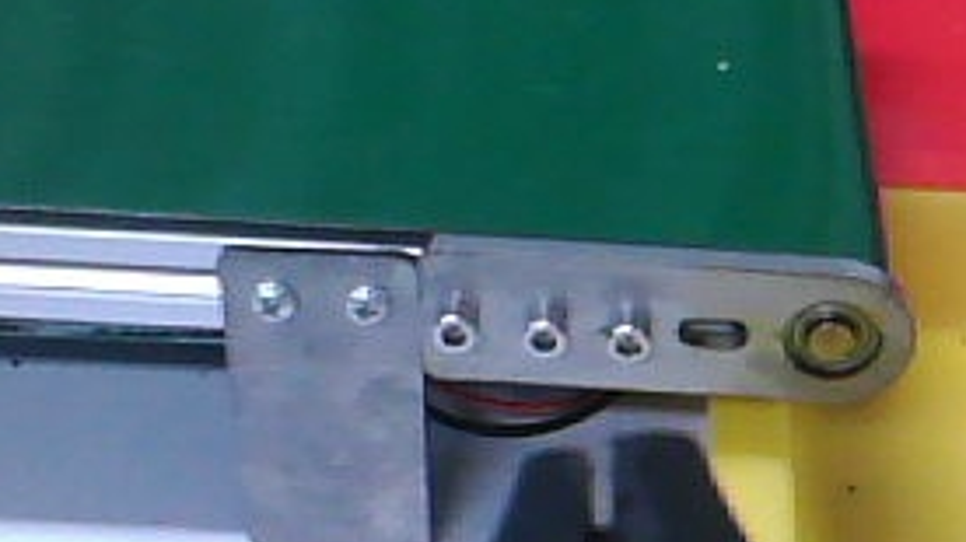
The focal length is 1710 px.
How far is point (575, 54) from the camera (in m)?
0.336
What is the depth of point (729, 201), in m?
0.296
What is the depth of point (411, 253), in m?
0.286
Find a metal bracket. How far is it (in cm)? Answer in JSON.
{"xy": [320, 323], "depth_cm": 29.2}
